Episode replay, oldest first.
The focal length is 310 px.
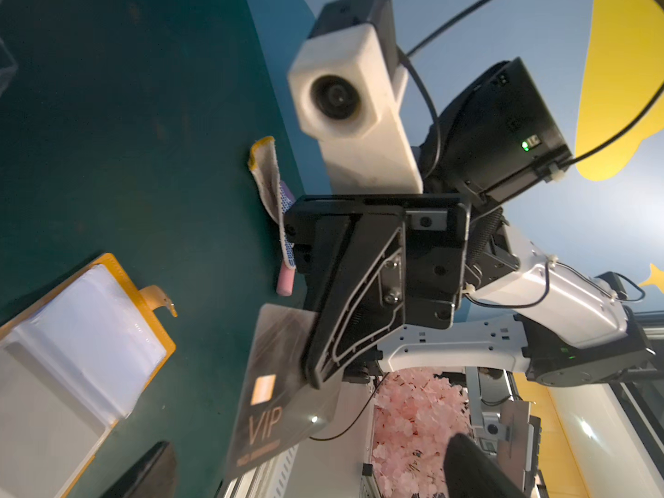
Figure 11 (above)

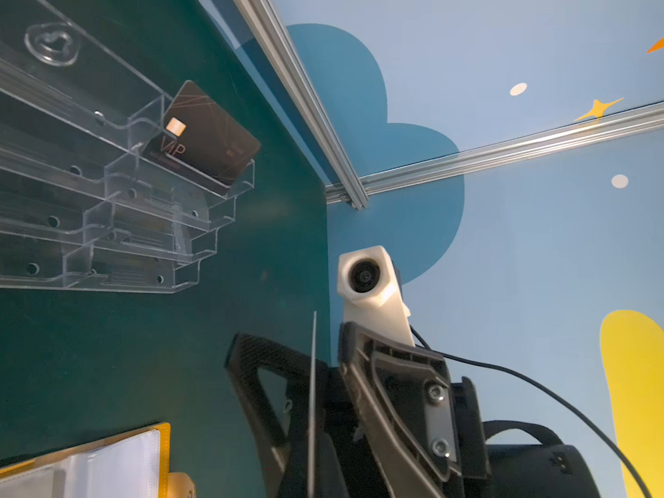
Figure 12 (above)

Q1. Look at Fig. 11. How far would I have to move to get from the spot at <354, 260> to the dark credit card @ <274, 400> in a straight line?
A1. 6.7 cm

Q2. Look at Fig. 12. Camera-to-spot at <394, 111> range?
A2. 61.9 cm

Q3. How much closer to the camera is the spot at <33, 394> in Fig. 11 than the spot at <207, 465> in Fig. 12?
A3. 12.1 cm

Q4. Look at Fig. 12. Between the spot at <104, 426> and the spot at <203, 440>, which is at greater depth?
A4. The spot at <203, 440>

